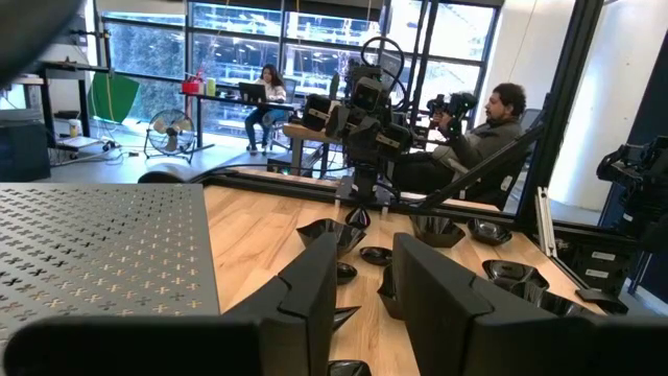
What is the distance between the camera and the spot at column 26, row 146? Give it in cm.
Maybe 295.7 centimetres.
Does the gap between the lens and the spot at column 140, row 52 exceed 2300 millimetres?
Yes.
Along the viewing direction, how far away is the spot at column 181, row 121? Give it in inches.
170.7 inches, roughly.
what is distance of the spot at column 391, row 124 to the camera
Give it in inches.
That's 23.5 inches.
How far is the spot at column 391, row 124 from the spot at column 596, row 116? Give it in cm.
About 391.0 centimetres, straight-line.
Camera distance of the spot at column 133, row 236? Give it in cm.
Approximately 23.8 centimetres.
